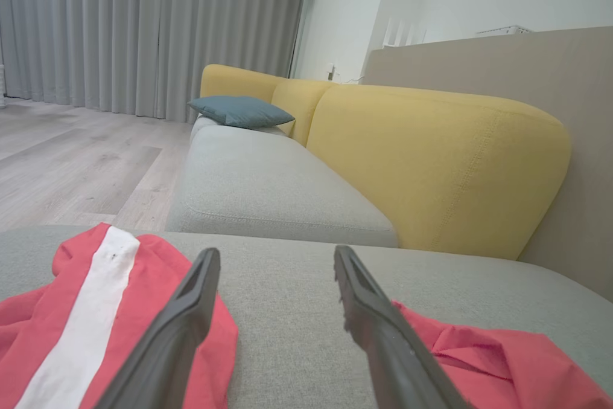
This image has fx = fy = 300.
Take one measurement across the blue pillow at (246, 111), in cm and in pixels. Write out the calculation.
Real span ≈ 53.9 cm
Edge pixels: (197, 110), (287, 113)
Apparent span = √((287 − 197)² + (113 − 110)²) = 90 px
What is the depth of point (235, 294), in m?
0.328
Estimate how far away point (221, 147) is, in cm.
103.8
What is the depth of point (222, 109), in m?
1.629
